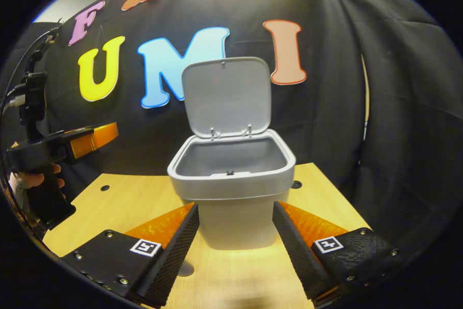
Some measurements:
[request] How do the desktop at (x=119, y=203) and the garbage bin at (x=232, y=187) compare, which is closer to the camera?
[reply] Should be the garbage bin.
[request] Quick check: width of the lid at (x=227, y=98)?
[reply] That'd be about 19.6 centimetres.
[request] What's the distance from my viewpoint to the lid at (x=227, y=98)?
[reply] The lid at (x=227, y=98) sits about 35.5 centimetres away.
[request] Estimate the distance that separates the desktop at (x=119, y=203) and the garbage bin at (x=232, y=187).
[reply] About 56.6 centimetres, straight-line.
